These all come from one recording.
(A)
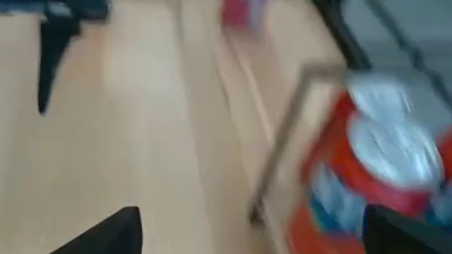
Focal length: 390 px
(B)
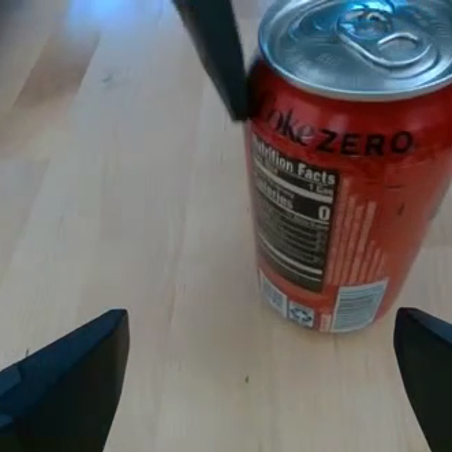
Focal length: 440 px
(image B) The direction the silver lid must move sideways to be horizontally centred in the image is left.
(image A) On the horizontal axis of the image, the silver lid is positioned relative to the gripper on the right.
